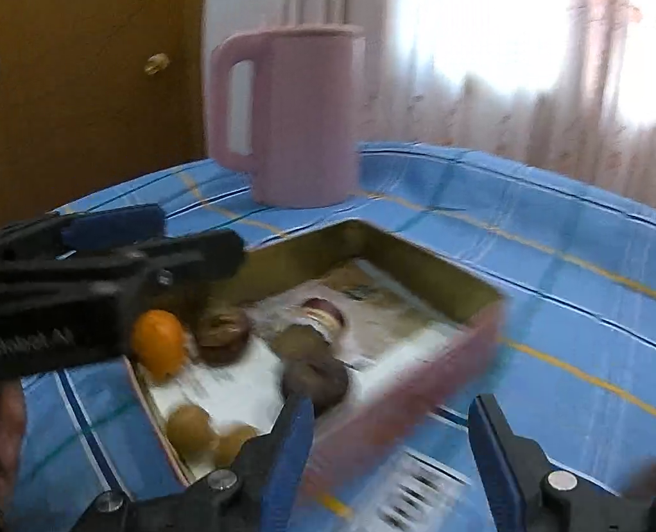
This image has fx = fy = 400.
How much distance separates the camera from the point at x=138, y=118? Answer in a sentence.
The depth is 37.4 in.
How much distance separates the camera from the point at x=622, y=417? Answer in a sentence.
The depth is 6.8 in.
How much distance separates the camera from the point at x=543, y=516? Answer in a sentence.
The depth is 2.2 in.
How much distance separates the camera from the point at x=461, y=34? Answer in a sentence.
The depth is 39.1 in.
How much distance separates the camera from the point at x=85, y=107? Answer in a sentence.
The depth is 32.9 in.
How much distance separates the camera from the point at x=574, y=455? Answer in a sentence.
The depth is 6.3 in.
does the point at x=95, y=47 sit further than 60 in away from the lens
no
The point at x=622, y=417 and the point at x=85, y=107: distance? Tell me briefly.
Estimated: 46.3 in.
